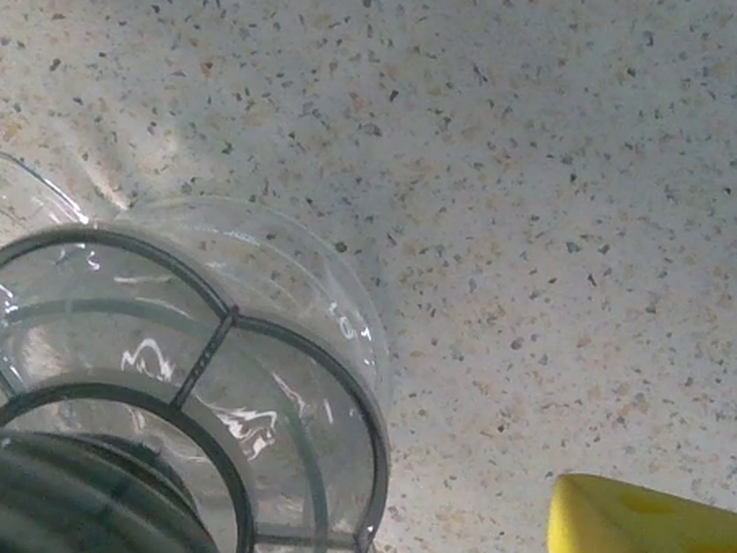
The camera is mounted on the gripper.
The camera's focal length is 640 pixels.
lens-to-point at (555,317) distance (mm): 203
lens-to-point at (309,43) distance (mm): 190
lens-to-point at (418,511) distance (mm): 209
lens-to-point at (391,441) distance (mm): 206
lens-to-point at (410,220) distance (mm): 197
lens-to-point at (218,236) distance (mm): 196
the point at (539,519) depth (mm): 211
